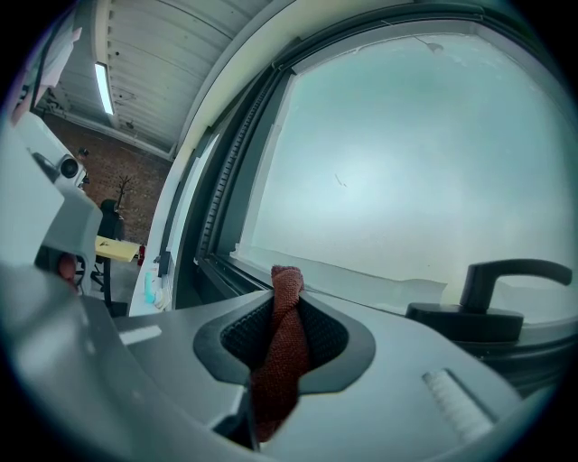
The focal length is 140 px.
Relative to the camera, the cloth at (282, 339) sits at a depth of 79 mm.
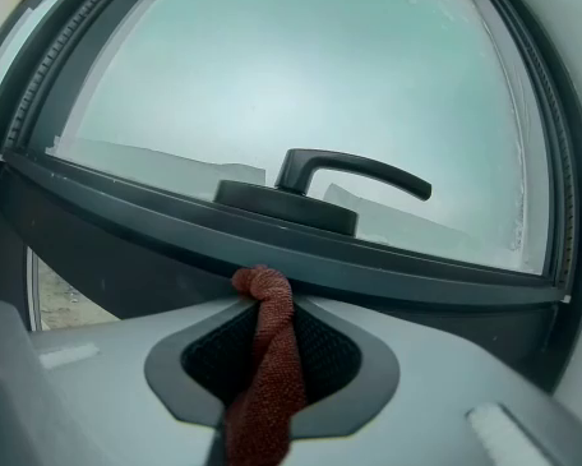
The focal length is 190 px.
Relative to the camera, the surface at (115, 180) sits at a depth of 116 mm.
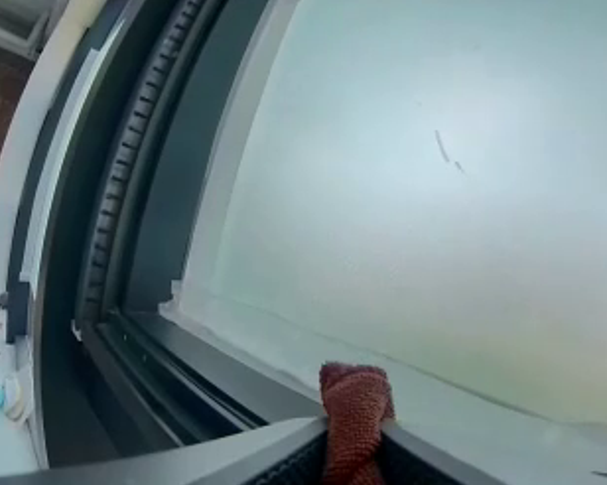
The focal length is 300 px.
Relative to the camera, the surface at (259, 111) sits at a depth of 270 mm.
